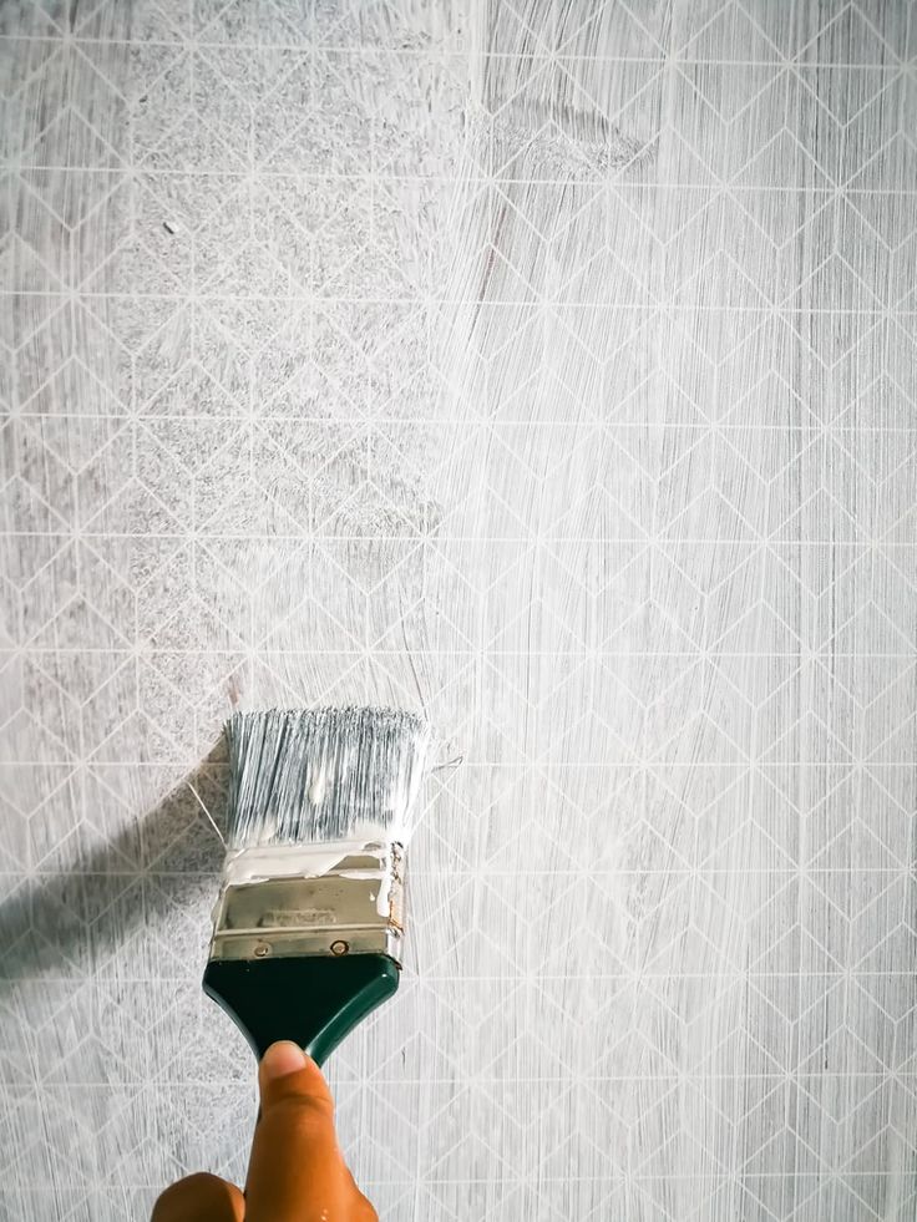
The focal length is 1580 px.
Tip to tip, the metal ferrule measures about 0.049 meters.
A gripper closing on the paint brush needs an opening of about 0.047 meters.
